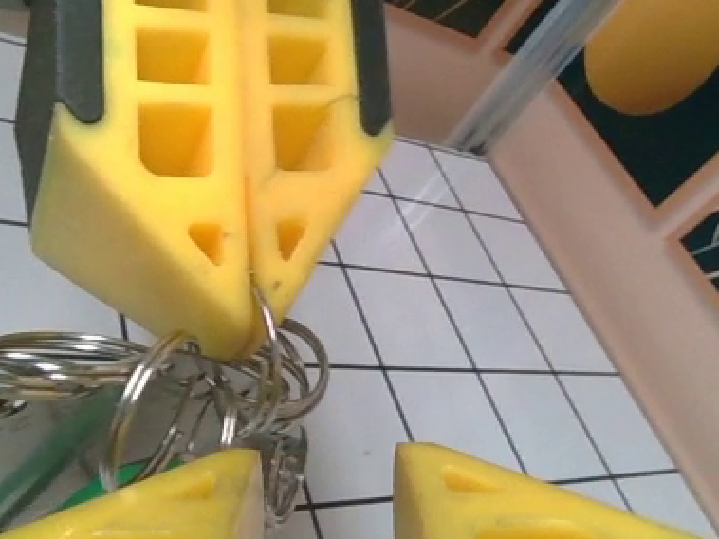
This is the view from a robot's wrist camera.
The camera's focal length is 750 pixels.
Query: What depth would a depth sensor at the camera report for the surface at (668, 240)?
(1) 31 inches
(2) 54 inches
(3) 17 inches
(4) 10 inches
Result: 1
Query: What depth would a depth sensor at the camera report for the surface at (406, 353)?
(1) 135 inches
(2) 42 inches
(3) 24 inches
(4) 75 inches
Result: 3
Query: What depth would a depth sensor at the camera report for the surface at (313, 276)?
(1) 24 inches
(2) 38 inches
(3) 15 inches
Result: 1
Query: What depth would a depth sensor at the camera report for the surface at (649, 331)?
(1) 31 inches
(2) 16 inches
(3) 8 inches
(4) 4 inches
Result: 1
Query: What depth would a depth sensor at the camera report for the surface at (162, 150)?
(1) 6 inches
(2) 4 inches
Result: 2
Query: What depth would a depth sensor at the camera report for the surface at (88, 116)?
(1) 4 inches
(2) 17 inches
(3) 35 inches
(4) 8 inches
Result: 1
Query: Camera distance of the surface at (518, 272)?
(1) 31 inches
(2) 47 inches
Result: 1
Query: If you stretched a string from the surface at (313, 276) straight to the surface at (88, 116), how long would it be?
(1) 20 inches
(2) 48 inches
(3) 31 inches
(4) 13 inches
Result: 1
